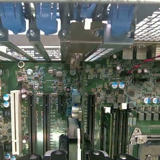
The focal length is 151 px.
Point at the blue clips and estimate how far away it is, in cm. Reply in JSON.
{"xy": [47, 15], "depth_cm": 8.0}
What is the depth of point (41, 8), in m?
0.078
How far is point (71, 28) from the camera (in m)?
0.094
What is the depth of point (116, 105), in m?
0.195
